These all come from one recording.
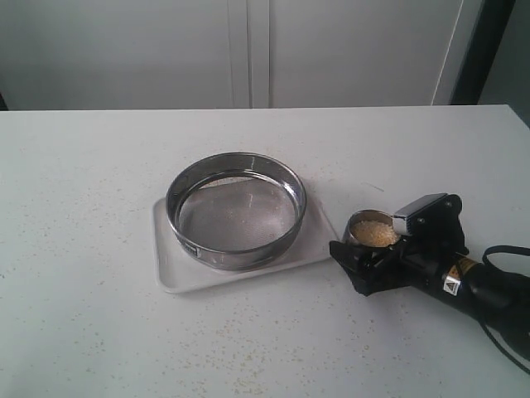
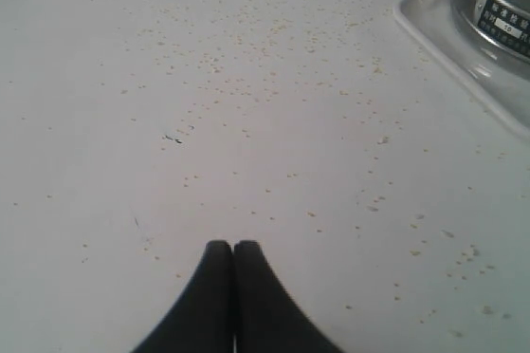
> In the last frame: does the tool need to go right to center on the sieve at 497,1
yes
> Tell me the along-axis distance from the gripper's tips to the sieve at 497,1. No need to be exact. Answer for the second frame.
23 centimetres
